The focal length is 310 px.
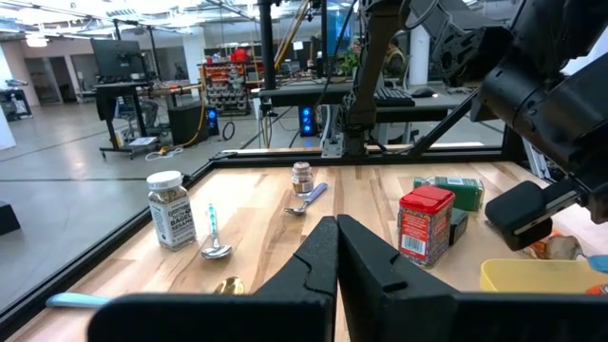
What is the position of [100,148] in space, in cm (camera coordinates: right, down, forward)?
(-291.7, -35.7, 430.6)

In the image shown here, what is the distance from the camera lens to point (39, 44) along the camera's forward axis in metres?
4.794

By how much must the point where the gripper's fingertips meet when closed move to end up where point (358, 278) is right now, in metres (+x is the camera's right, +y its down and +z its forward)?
(0.003, 0.007, -0.034)

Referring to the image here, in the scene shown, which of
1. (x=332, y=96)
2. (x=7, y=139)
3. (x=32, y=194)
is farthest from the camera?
(x=7, y=139)

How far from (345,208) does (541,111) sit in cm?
34.4

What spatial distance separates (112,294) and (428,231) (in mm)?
381

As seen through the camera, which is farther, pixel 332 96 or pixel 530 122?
pixel 332 96

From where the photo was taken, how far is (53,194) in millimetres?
3056

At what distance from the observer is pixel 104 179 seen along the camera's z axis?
3.410 metres

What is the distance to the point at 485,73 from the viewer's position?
0.988 ft

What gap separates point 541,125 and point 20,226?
3.331 metres

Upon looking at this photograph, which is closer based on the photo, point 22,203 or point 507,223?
point 507,223

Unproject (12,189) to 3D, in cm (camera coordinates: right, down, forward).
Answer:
(-311.6, 16.5, 322.8)

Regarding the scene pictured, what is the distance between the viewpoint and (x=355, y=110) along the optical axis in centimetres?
68.5

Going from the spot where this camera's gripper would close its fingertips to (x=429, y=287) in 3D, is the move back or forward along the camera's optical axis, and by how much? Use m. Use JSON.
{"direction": "back", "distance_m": 0.051}

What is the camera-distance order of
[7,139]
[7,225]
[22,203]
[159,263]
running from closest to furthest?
[159,263] < [7,225] < [22,203] < [7,139]

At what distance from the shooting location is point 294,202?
0.574 meters

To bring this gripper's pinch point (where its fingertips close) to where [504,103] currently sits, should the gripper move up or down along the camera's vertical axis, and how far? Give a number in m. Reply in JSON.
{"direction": "up", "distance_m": 0.081}

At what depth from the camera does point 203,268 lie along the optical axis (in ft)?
1.319

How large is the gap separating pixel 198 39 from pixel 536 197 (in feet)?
17.795

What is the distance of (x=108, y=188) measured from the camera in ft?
10.233

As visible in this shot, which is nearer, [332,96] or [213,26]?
[332,96]

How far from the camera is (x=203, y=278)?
381mm

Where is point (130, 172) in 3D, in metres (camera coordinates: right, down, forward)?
(-2.055, -0.018, 3.566)

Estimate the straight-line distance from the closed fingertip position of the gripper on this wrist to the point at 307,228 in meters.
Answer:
0.378

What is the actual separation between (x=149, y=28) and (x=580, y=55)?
216.85 inches

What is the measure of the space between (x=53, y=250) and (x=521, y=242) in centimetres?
269.4
